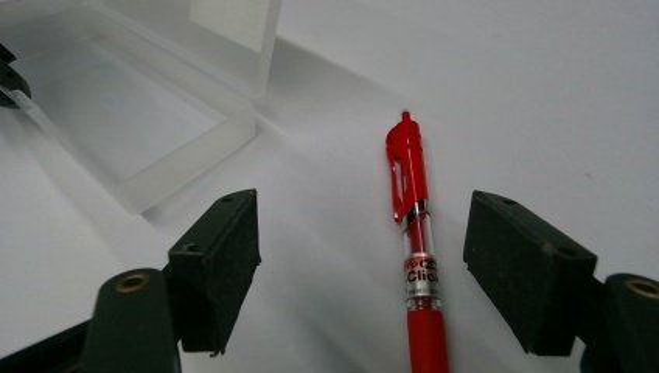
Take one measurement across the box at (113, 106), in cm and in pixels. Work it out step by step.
True size ≈ 11.6 cm
Edge pixels: (22, 106), (252, 106)
Size in the image = 252 − 22 = 230 px
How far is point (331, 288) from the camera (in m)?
0.125
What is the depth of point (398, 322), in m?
0.116
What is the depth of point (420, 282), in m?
0.115
